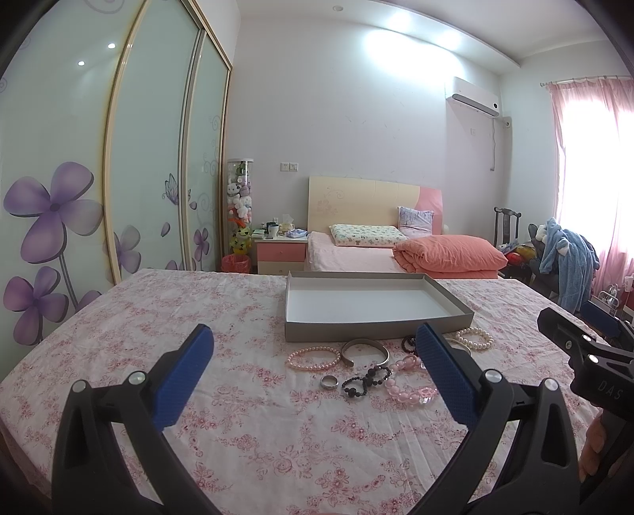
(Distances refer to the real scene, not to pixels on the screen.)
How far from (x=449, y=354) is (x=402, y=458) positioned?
16.7 cm

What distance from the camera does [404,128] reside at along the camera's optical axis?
87.14 inches

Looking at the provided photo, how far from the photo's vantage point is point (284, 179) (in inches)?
90.01

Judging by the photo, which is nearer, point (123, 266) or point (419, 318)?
point (419, 318)

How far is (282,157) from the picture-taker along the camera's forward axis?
2222 millimetres

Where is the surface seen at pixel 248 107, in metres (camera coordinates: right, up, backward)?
(-0.682, 1.510, -2.037)

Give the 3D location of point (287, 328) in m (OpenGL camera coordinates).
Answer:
(-0.040, -0.096, -0.327)

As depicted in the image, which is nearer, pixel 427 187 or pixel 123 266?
pixel 123 266

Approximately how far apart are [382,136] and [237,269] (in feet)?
6.327

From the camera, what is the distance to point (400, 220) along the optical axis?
232.9cm

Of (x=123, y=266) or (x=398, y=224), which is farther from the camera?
(x=398, y=224)

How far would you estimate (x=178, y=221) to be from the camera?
4.680 ft

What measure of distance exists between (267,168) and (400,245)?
1.450 m

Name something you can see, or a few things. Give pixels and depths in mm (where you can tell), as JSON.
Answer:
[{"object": "metal cuff bangle", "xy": [364, 350]}, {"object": "white pearl bracelet", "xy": [475, 339]}, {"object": "flowered cloth", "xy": [237, 396], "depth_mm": 228}, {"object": "chunky pink bead bracelet", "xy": [410, 390]}, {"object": "pink nightstand", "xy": [279, 249], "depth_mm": 2117}, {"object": "black bead bracelet", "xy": [363, 382]}]

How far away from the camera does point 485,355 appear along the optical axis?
29.0cm

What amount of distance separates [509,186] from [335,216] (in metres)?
2.429

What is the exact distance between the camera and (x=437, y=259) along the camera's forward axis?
4.186ft

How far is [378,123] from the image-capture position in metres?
2.186
